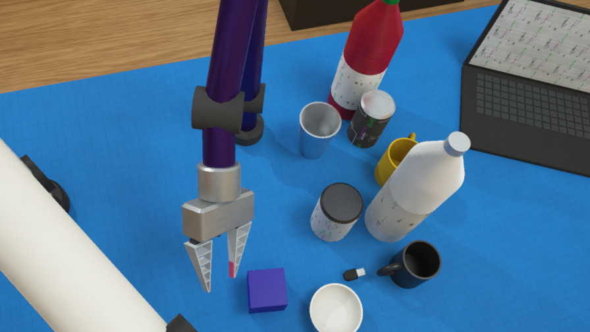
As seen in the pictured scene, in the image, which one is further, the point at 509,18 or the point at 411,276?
the point at 509,18

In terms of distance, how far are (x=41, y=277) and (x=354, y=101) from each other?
69.8cm

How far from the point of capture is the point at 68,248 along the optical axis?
0.982 ft

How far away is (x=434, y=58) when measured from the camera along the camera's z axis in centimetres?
106.8

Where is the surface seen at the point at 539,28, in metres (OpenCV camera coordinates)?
(0.506, -0.284, 0.942)

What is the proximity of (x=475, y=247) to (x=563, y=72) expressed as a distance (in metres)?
0.472

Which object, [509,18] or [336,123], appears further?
[509,18]

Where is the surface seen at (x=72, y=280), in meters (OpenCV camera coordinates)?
(-0.142, 0.073, 0.291)

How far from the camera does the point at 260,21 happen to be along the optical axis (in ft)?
1.985

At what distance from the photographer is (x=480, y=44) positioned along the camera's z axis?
1.000 meters

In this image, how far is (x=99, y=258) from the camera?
311 millimetres

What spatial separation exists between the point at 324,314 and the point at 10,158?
22.98 inches

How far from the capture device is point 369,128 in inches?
33.90

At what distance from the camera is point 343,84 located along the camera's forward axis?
0.874 metres

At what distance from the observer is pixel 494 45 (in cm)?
99.6

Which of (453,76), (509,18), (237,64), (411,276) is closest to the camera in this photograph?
(237,64)

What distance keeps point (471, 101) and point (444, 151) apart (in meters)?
0.465

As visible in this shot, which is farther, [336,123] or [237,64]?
[336,123]

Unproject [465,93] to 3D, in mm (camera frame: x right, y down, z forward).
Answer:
(382, -163, 1019)

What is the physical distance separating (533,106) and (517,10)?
0.741 feet

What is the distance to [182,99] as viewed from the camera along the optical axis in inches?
36.75

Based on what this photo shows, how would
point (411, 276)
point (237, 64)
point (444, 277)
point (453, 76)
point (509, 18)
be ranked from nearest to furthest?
point (237, 64), point (411, 276), point (444, 277), point (509, 18), point (453, 76)

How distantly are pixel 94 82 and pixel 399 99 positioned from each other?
641 millimetres
